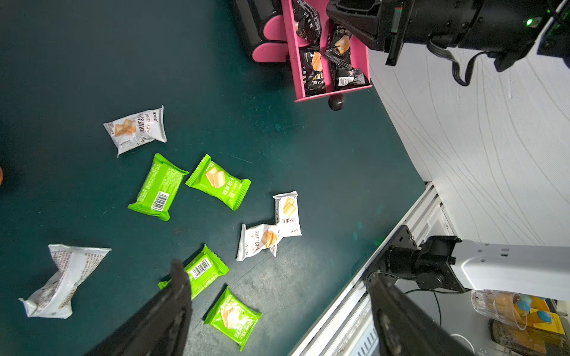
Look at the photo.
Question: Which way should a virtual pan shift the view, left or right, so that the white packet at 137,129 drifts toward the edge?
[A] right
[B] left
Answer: A

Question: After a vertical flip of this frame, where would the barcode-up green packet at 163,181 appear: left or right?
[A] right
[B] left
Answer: B

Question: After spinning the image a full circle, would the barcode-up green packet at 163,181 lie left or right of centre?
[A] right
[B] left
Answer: B

